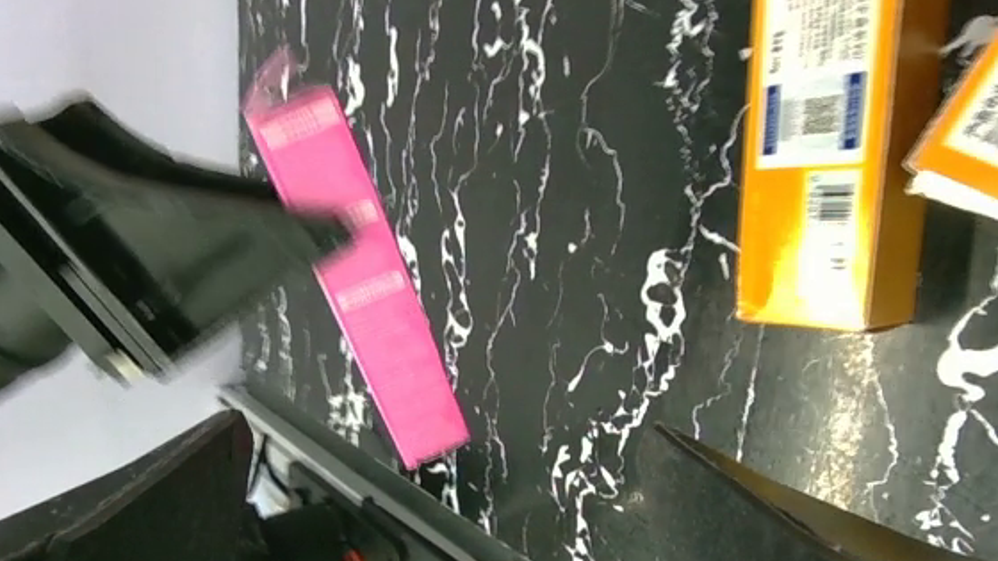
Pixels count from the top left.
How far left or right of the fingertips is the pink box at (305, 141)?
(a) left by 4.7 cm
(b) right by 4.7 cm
a
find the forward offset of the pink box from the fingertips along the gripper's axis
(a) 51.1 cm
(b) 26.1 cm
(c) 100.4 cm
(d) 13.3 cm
d
